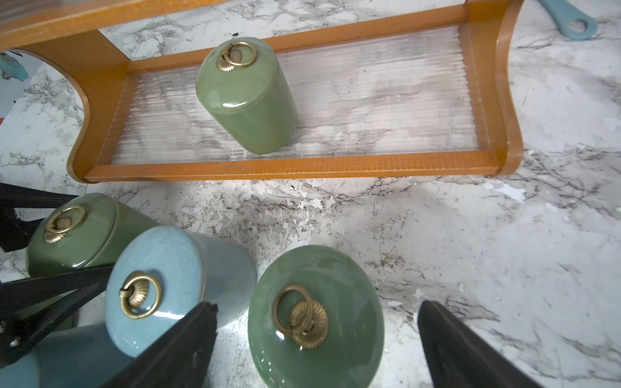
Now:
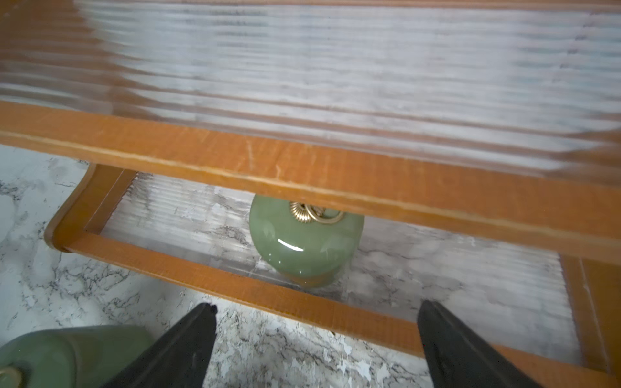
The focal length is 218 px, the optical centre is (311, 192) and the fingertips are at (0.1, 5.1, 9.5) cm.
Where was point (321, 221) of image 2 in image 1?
[241, 64]
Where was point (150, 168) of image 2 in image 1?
[100, 23]
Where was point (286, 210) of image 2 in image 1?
[216, 70]
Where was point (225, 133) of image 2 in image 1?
out of view
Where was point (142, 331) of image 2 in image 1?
[154, 222]
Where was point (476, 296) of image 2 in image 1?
[400, 135]
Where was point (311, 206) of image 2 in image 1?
[229, 55]
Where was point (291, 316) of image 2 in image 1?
[254, 174]
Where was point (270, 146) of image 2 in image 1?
out of view
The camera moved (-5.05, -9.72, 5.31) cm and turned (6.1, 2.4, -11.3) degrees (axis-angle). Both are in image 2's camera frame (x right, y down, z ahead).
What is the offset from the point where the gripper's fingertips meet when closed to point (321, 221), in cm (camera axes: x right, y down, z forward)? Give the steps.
Same point in image 1: (241, 64)
Lens distortion: small, but non-square pixels can throw off triangulation
Depth by eye: about 12.0 cm
Right of the camera = (x - centre x) * depth / focal length = (321 - 311) * 12.0 / 218 = 0.6 cm
Down from the camera = (y - centre y) * depth / focal length = (221 - 192) * 12.0 / 218 = 1.6 cm
Offset = (right, down, depth) - fingertips = (0.6, 1.6, 12.0) - (0.1, 5.1, 9.5) = (0.5, -3.5, 2.5) cm
If I closed now, would that point be between the fingertips? no
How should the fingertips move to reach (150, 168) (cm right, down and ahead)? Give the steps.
Same point in image 1: (100, 23)
Lens distortion: small, but non-square pixels can throw off triangulation
Depth by eye: about 8.0 cm
Right of the camera = (x - centre x) * depth / focal length = (150 - 311) * 8.0 / 218 = -5.9 cm
Down from the camera = (y - centre y) * depth / focal length = (168 - 192) * 8.0 / 218 = -0.9 cm
Offset = (right, down, depth) - fingertips = (-5.9, -0.9, 8.0) - (0.1, 5.1, 9.5) = (-6.0, -6.0, -1.5) cm
If I closed now, would that point be between the fingertips? no
